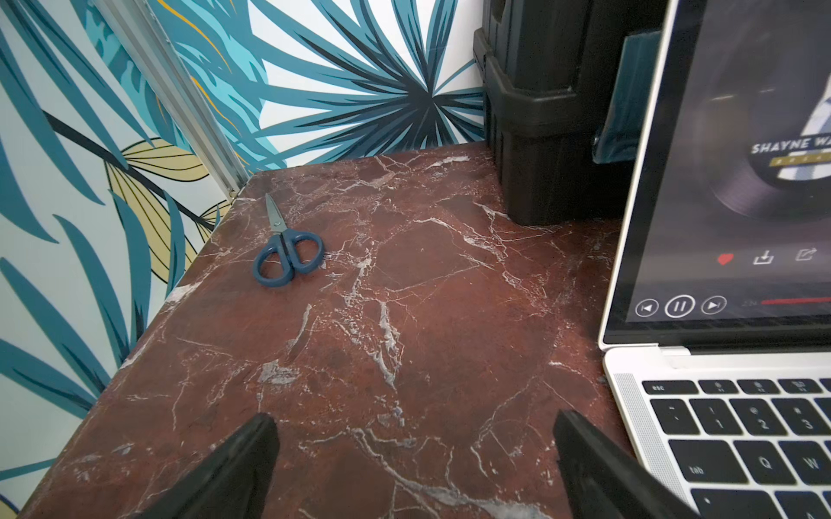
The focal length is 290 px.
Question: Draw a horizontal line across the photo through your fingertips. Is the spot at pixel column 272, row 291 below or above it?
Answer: Above

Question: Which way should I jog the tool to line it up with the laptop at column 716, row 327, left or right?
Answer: Right

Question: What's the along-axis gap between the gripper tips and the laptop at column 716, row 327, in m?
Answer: ~0.070 meters

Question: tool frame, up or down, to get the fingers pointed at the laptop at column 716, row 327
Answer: Down

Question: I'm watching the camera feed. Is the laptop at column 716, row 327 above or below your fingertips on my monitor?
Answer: Above

